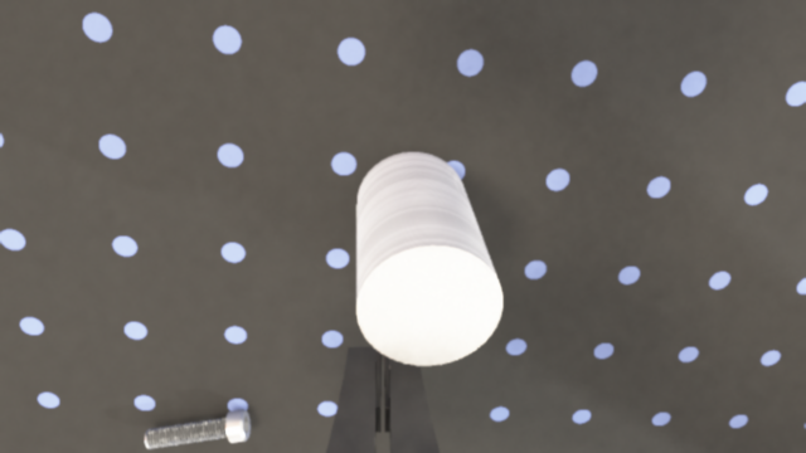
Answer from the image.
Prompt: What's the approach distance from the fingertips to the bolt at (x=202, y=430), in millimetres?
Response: ~22mm

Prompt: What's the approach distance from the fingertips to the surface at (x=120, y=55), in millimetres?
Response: ~25mm

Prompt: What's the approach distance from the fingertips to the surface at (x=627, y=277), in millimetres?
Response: ~31mm

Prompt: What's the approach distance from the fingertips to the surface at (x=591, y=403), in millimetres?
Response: ~33mm

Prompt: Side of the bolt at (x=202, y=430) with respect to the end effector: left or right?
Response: left

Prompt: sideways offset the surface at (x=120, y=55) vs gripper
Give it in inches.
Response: left by 2.3in

